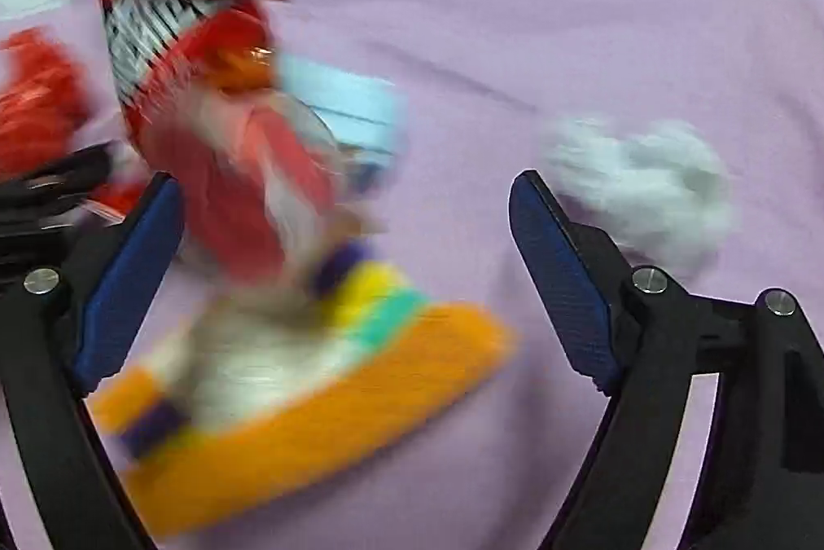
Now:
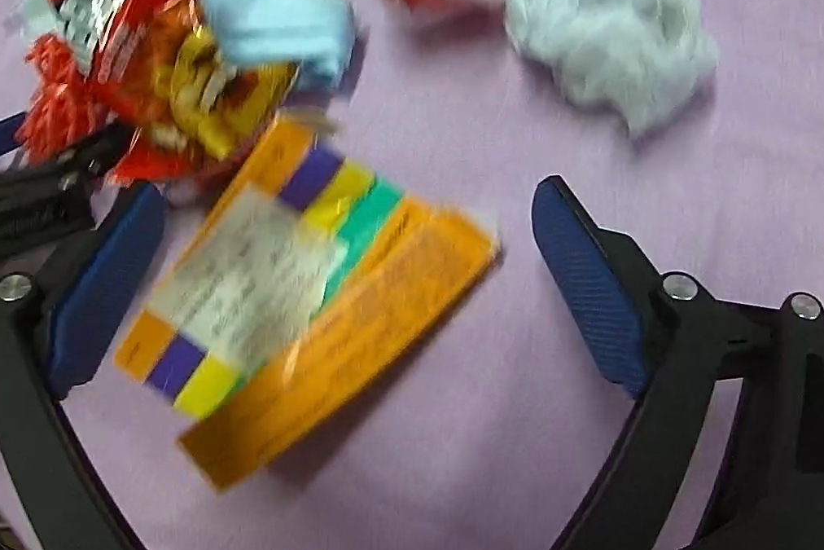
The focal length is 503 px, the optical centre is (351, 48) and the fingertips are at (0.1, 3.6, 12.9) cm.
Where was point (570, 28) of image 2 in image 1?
[619, 181]
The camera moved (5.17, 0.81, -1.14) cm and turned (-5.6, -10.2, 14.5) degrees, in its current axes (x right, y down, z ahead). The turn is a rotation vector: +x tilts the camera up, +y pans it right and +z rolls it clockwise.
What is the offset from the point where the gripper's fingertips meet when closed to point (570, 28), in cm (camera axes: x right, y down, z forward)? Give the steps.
In image 1: (619, 181)
Lens distortion: too large to triangulate
Depth ≈ 13.0 cm
Right of the camera ≈ 6.1 cm
Down from the camera ≈ -0.6 cm
Offset = (right, down, depth) - fingertips = (6.1, -0.6, 13.0) - (0.1, 3.6, 12.9) = (6.0, -4.2, 0.1) cm
Would the fingertips close on that exact spot? no
